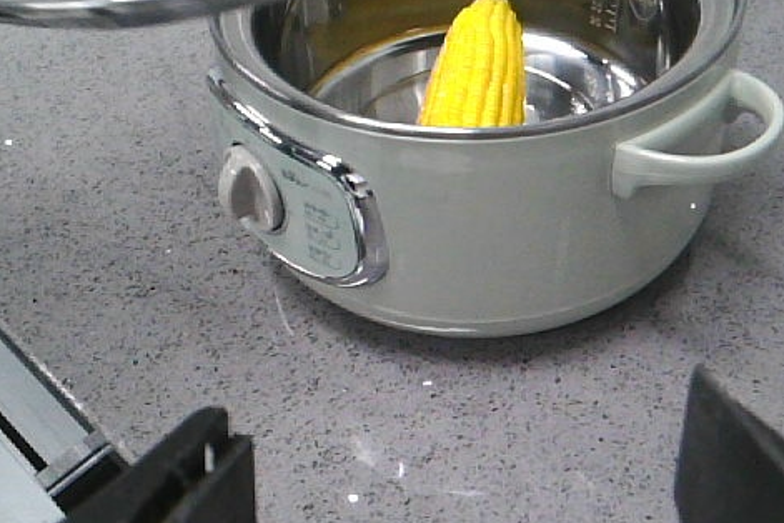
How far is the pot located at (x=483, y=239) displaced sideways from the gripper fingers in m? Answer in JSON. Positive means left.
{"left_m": -0.011}

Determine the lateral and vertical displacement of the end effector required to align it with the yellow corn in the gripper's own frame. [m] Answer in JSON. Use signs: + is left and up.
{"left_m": -0.009, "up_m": 0.009}

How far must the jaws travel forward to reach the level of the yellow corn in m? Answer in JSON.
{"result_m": 0.310}

